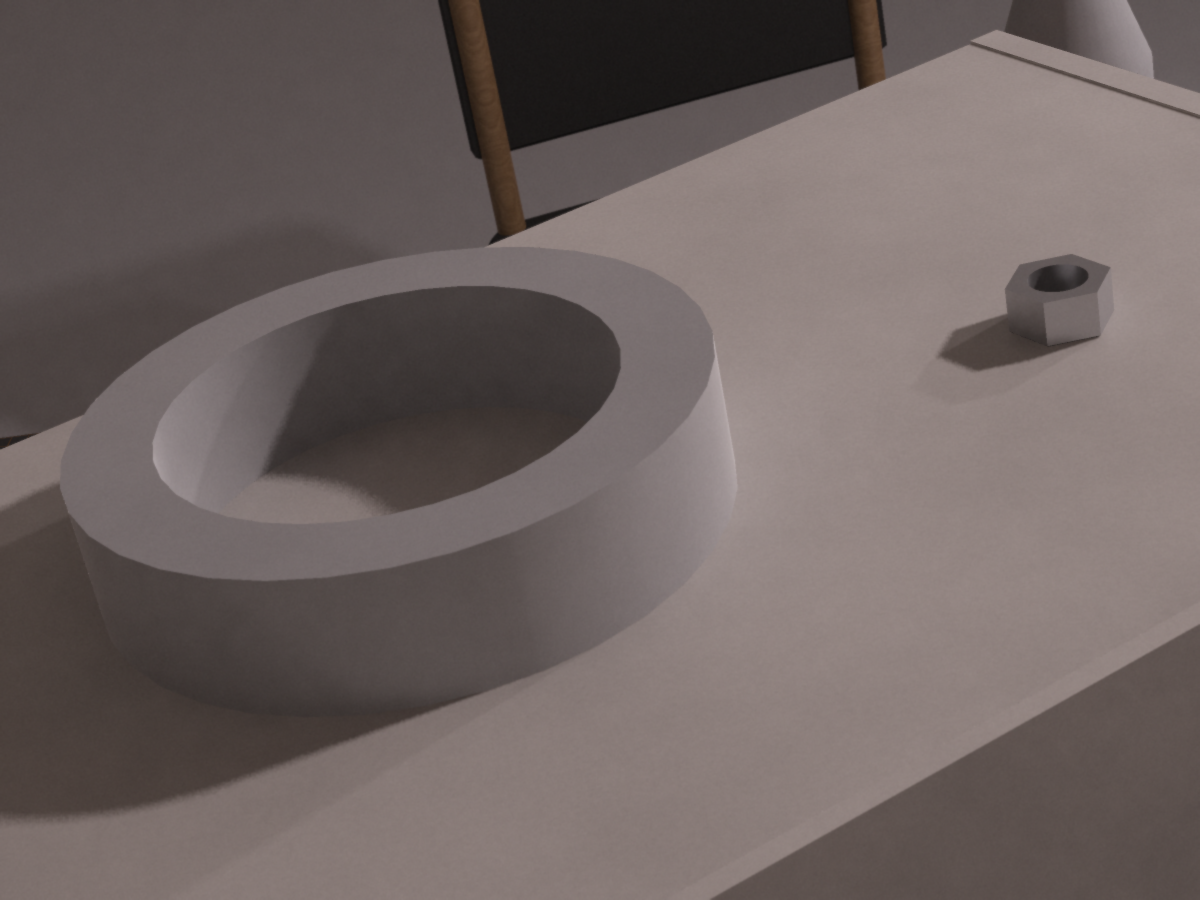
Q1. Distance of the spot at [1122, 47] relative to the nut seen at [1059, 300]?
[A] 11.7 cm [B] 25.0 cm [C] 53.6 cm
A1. C

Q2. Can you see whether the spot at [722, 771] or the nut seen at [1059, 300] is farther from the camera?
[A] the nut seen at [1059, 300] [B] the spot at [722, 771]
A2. A

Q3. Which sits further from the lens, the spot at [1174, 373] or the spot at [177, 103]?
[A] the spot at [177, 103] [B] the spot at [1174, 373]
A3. A

